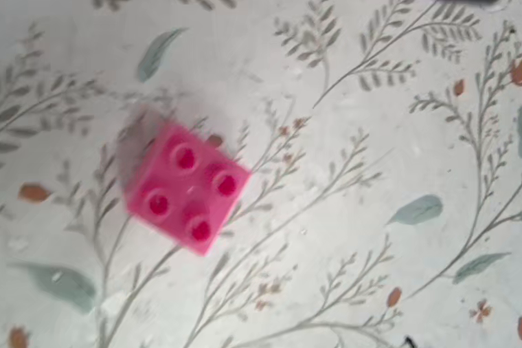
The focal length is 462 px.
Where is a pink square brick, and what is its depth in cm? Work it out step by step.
Position in the image: (187, 186)
Opposite edges: (140, 160), (230, 214)
Size in the image = √((230 - 140)² + (214 - 160)²) = 105 px
Real size ≈ 3.5 cm
Distance = focal length × real size / size in the image = 462 × 3.5 / 105 = 15.4 cm
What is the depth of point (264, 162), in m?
0.169
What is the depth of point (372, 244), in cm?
18.4
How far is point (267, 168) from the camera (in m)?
0.170
